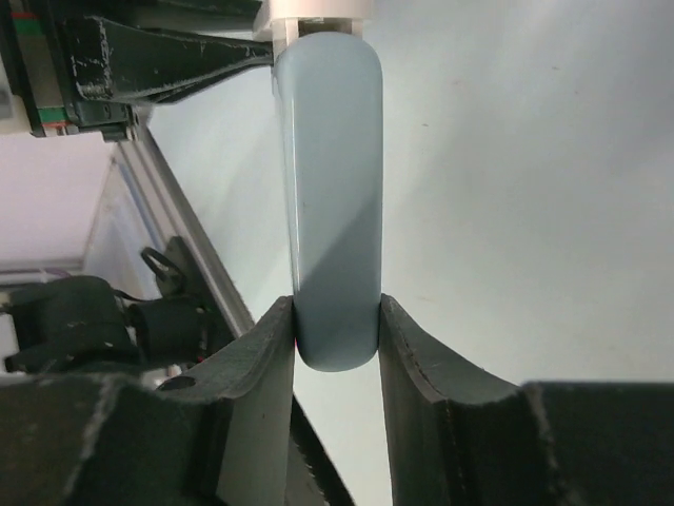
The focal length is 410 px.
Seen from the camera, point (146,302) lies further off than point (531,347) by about 7 inches.
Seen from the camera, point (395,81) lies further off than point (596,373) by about 3 inches.
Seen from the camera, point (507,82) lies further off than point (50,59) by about 3 inches.
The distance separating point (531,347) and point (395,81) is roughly 7 inches.
